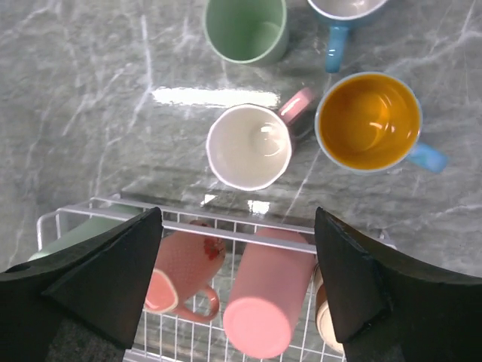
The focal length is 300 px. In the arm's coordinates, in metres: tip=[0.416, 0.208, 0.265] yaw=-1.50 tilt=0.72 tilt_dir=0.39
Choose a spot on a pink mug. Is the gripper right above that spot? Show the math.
Pink mug: pixel (266, 297)
Where the gripper would land: (281, 171)
Offset right in the image: about -0.001 m
Offset up in the image: about -0.096 m
Image right, in the arm's axes = (cos(yaw), sin(yaw)) = (cos(-1.50), sin(-1.50)) = (0.071, -0.997)
Image up, in the arm's axes = (-sin(yaw), cos(yaw)) = (0.997, 0.071)
Move = offset right * image right + offset up * image up = -0.001 * (0.071, -0.997) + (-0.096) * (0.997, 0.071) = (-0.096, -0.006) m
Goal = tip + move = (0.416, 0.208) + (-0.096, -0.006) = (0.320, 0.202) m
Length of the move = sqrt((-0.096)^2 + (-0.006)^2) = 0.096 m
Lined up (within 0.02 m)? 0.096 >= 0.02, so no
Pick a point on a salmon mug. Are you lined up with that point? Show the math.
Salmon mug: pixel (250, 139)
Where the gripper would land: (281, 171)
Offset right in the image: about -0.059 m
Offset up in the image: about 0.023 m
Image right, in the arm's axes = (cos(yaw), sin(yaw)) = (cos(-1.50), sin(-1.50)) = (0.071, -0.997)
Image up, in the arm's axes = (-sin(yaw), cos(yaw)) = (0.997, 0.071)
Move = offset right * image right + offset up * image up = -0.059 * (0.071, -0.997) + 0.023 * (0.997, 0.071) = (0.019, 0.060) m
Goal = tip + move = (0.416, 0.208) + (0.019, 0.060) = (0.435, 0.268) m
Length of the move = sqrt(0.019^2 + 0.060^2) = 0.063 m
Lined up (within 0.02 m)? 0.063 >= 0.02, so no
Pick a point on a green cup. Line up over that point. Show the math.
Green cup: pixel (245, 30)
Where the gripper would land: (281, 171)
Offset right in the image: about -0.059 m
Offset up in the image: about 0.150 m
Image right, in the arm's axes = (cos(yaw), sin(yaw)) = (cos(-1.50), sin(-1.50)) = (0.071, -0.997)
Image up, in the arm's axes = (-sin(yaw), cos(yaw)) = (0.997, 0.071)
Move = offset right * image right + offset up * image up = -0.059 * (0.071, -0.997) + 0.150 * (0.997, 0.071) = (0.145, 0.069) m
Goal = tip + move = (0.416, 0.208) + (0.145, 0.069) = (0.561, 0.277) m
Length of the move = sqrt(0.145^2 + 0.069^2) = 0.161 m
Lined up to begin with (within 0.02 m)? 0.161 >= 0.02, so no
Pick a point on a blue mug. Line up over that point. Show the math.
Blue mug: pixel (347, 20)
Where the gripper would land: (281, 171)
Offset right in the image: about 0.052 m
Offset up in the image: about 0.131 m
Image right, in the arm's axes = (cos(yaw), sin(yaw)) = (cos(-1.50), sin(-1.50)) = (0.071, -0.997)
Image up, in the arm's axes = (-sin(yaw), cos(yaw)) = (0.997, 0.071)
Move = offset right * image right + offset up * image up = 0.052 * (0.071, -0.997) + 0.131 * (0.997, 0.071) = (0.134, -0.043) m
Goal = tip + move = (0.416, 0.208) + (0.134, -0.043) = (0.550, 0.165) m
Length of the move = sqrt(0.134^2 + (-0.043)^2) = 0.141 m
Lined up to begin with (within 0.02 m)? 0.141 >= 0.02, so no
